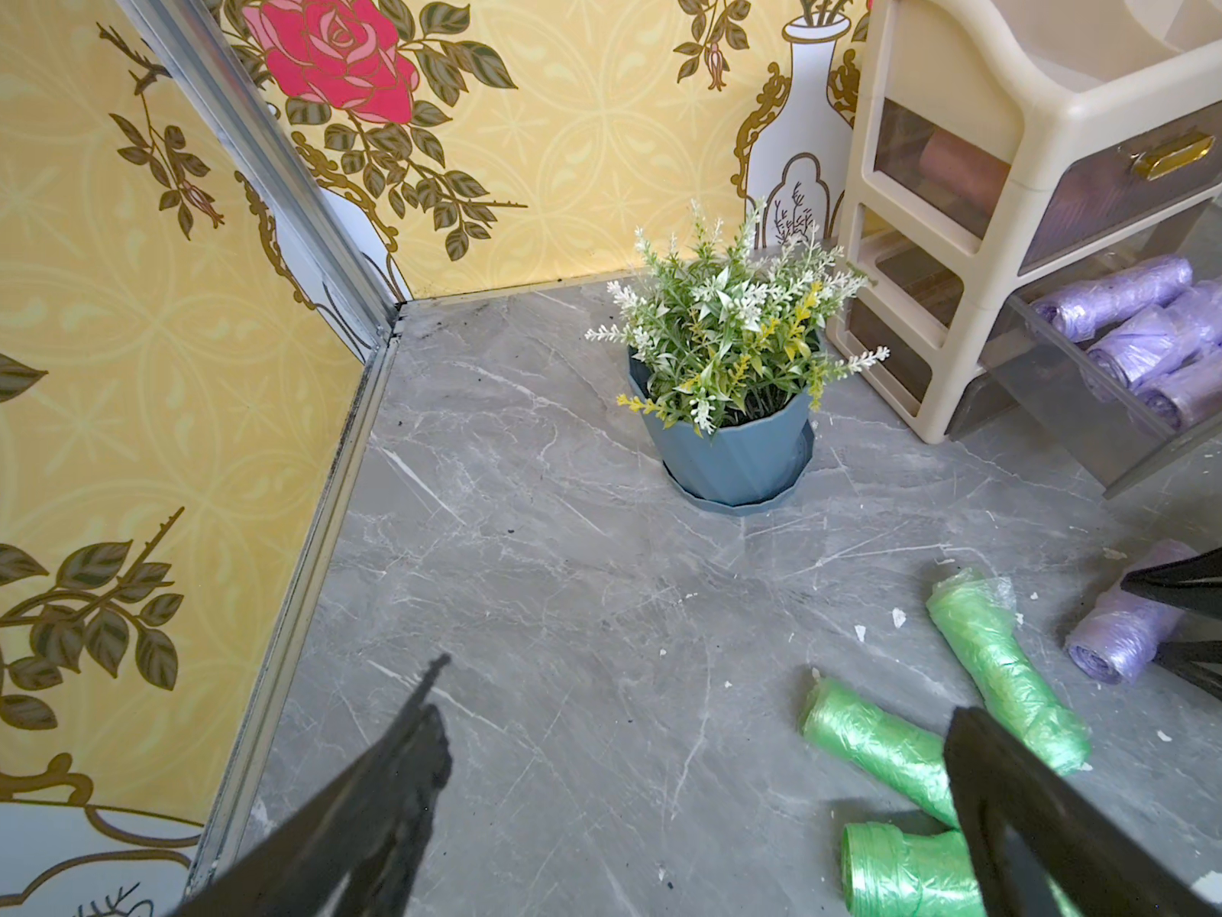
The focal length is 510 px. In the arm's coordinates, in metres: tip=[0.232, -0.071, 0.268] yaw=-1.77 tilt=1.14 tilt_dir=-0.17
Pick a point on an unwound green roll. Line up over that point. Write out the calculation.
Unwound green roll: at (874, 740)
Spot straight below the gripper: (721, 830)
Gap right in the picture ≈ 0.089 m
Gap up in the picture ≈ 0.037 m
Picture right, in the arm's axes = (cos(yaw), sin(yaw)) = (cos(-1.77), sin(-1.77)) = (-0.198, -0.980)
Picture up, in the arm's axes = (-sin(yaw), cos(yaw)) = (0.980, -0.198)
Move = gap right × picture right + gap up × picture up = 0.089 × (-0.198, -0.980) + 0.037 × (0.980, -0.198) = (0.019, -0.095) m
Goal = tip + move = (0.232, -0.071) + (0.019, -0.095) = (0.251, -0.166) m
Distance to move = √(0.019² + (-0.095)²) = 0.097 m
Lined up before moving (within 0.02 m)? 0.097 ≥ 0.02, so no
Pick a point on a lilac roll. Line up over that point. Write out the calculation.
Lilac roll: at (1113, 641)
Spot straight below the gripper: (721, 830)
Gap right in the picture ≈ 0.242 m
Gap up in the picture ≈ 0.084 m
Picture right, in the arm's axes = (cos(yaw), sin(yaw)) = (cos(-1.77), sin(-1.77)) = (-0.198, -0.980)
Picture up, in the arm's axes = (-sin(yaw), cos(yaw)) = (0.980, -0.198)
Move = gap right × picture right + gap up × picture up = 0.242 × (-0.198, -0.980) + 0.084 × (0.980, -0.198) = (0.034, -0.254) m
Goal = tip + move = (0.232, -0.071) + (0.034, -0.254) = (0.266, -0.325) m
Distance to move = √(0.034² + (-0.254)²) = 0.256 m
Lined up before moving (within 0.02 m)? 0.256 ≥ 0.02, so no
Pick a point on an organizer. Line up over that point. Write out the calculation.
Organizer: at (1052, 125)
Spot straight below the gripper: (721, 830)
Gap right in the picture ≈ 0.176 m
Gap up in the picture ≈ 0.246 m
Picture right, in the arm's axes = (cos(yaw), sin(yaw)) = (cos(-1.77), sin(-1.77)) = (-0.198, -0.980)
Picture up, in the arm's axes = (-sin(yaw), cos(yaw)) = (0.980, -0.198)
Move = gap right × picture right + gap up × picture up = 0.176 × (-0.198, -0.980) + 0.246 × (0.980, -0.198) = (0.206, -0.221) m
Goal = tip + move = (0.232, -0.071) + (0.206, -0.221) = (0.438, -0.292) m
Distance to move = √(0.206² + (-0.221)²) = 0.302 m
Lined up before moving (within 0.02 m)? 0.302 ≥ 0.02, so no
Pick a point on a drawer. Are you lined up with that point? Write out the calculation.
Drawer: at (1113, 434)
Spot straight below the gripper: (721, 830)
Gap right in the picture ≈ 0.234 m
Gap up in the picture ≈ 0.165 m
Picture right, in the arm's axes = (cos(yaw), sin(yaw)) = (cos(-1.77), sin(-1.77)) = (-0.198, -0.980)
Picture up, in the arm's axes = (-sin(yaw), cos(yaw)) = (0.980, -0.198)
Move = gap right × picture right + gap up × picture up = 0.234 × (-0.198, -0.980) + 0.165 × (0.980, -0.198) = (0.115, -0.262) m
Goal = tip + move = (0.232, -0.071) + (0.115, -0.262) = (0.347, -0.333) m
Distance to move = √(0.115² + (-0.262)²) = 0.286 m
Lined up (within 0.02 m)? 0.286 ≥ 0.02, so no
